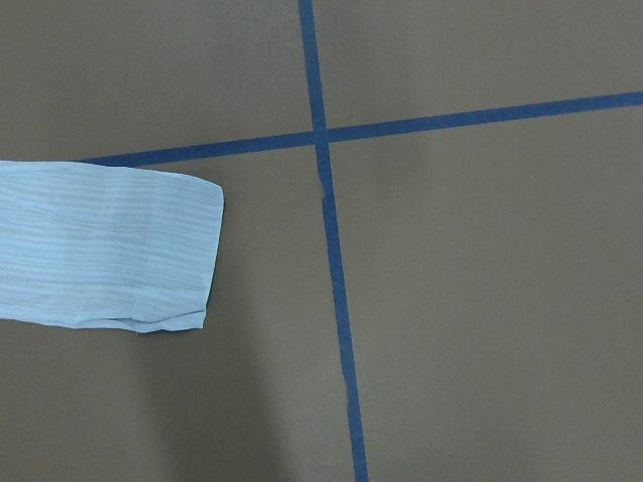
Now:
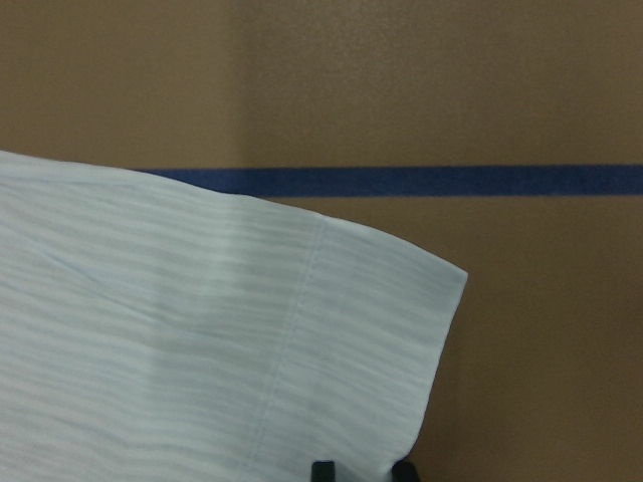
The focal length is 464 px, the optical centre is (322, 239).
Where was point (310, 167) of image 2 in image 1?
[151, 149]
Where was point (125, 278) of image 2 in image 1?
[71, 211]
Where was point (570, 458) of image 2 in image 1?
[282, 262]
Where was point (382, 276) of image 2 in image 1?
[190, 195]
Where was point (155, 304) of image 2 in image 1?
[88, 221]
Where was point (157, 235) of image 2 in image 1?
[84, 190]
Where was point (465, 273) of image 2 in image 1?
[226, 188]
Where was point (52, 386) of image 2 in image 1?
[44, 266]
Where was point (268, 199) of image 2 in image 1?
[133, 166]
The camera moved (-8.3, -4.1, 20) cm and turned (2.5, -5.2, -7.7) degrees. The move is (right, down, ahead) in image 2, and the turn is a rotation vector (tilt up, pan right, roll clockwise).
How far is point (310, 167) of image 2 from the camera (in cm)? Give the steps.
Same point in image 1: (151, 149)
Lens distortion: small
With the camera's turn undone = (151, 149) rotated by (-2.5, 5.2, 7.7) degrees = (210, 153)
Disparity in x = 210 - 310 = -100 px
Pixels from centre = 210 - 322 = -112 px
Depth = (focal length * move right - pixels from centre * move ahead) / disparity = (464 * (-8.3) - (-112) * 20) / (-100) = (-3851.2 - (-2240)) / (-100) = -1611.2 / (-100) = 16.1 cm
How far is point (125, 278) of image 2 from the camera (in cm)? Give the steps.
Same point in image 1: (71, 211)
Lens distortion: small
With the camera's turn undone = (71, 211) rotated by (-2.5, 5.2, 7.7) degrees = (128, 203)
Disparity in y = 203 - 278 = -75 px
Pixels from centre = 203 - 239 = -36 px
Depth = (focal length * move down - pixels from centre * move ahead) / disparity = (464 * (-4.1) - (-36) * 20) / (-75) = (-1902.4 - (-720)) / (-75) = -1182.4 / (-75) = 15.8 cm
